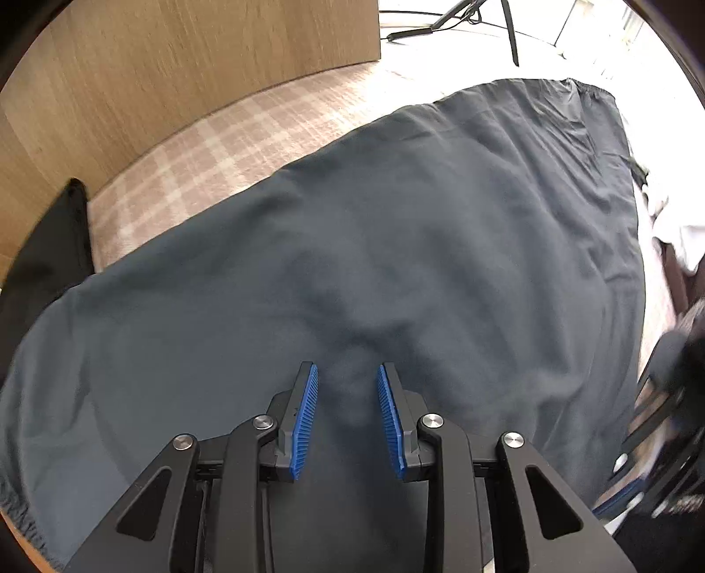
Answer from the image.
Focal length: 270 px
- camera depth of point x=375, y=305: 0.134 metres
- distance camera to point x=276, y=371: 0.125 metres
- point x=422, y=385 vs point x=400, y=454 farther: point x=422, y=385
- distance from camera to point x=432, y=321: 0.132 metres
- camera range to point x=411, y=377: 0.125 metres
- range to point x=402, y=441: 0.070 metres
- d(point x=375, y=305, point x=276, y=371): 0.059 metres
